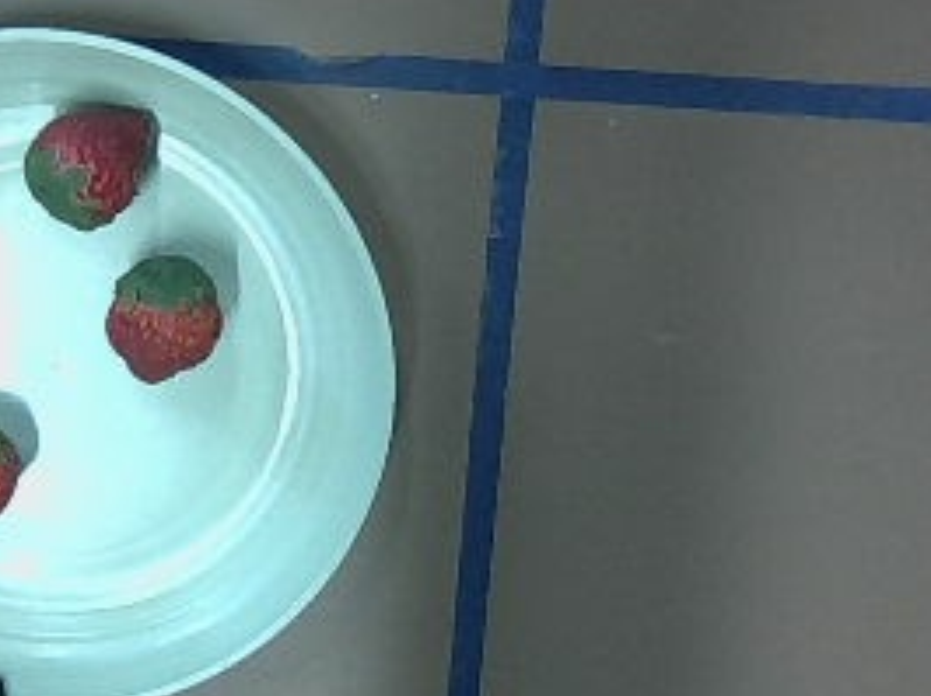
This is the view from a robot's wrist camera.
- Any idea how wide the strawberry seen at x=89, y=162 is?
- 3.7 centimeters.
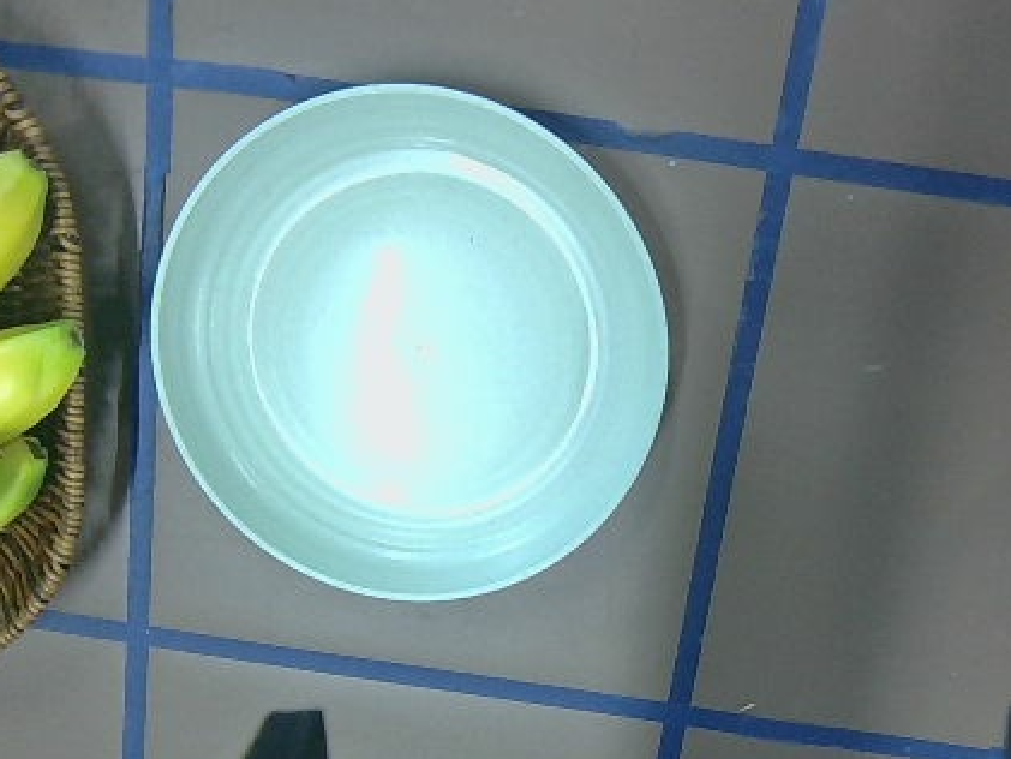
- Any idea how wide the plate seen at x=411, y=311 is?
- 19.6 centimeters.
